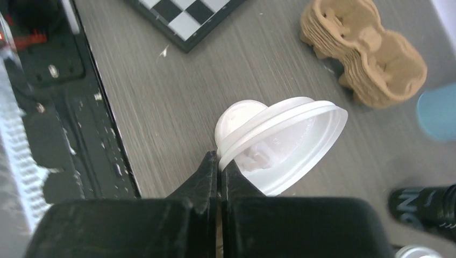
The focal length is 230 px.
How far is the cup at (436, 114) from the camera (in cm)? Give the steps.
Actual span ≈ 9.4 cm
Edge pixels: (436, 90), (436, 139)
Span in the image = 139 - 90 = 49 px
Distance = focal length × actual span / span in the image = 230 × 9.4 / 49 = 44.1 cm
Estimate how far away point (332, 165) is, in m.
0.394
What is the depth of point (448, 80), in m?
0.494
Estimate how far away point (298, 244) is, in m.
0.030
